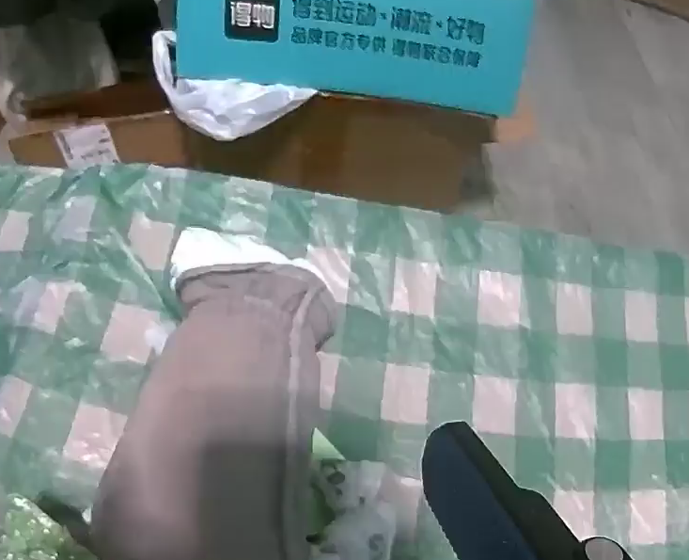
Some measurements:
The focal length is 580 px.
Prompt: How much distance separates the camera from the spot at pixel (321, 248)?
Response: 37.7 centimetres

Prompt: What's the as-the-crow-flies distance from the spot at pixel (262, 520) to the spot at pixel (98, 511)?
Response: 7.4 centimetres

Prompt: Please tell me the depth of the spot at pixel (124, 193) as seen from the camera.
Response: 36.7 centimetres

